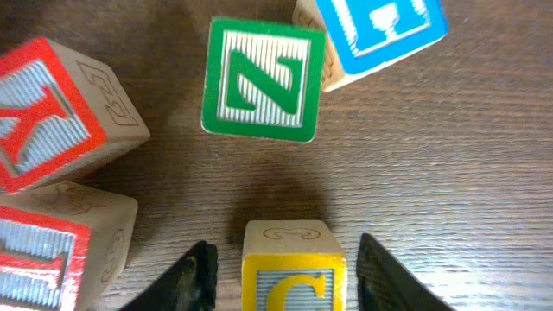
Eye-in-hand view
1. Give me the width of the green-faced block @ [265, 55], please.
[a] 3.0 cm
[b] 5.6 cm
a
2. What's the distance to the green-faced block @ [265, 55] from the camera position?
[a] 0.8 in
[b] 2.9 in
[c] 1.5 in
b
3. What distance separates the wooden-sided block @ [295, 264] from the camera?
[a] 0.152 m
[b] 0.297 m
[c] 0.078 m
c
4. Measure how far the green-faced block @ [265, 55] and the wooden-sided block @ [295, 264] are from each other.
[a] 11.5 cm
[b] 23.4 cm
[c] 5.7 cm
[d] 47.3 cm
c
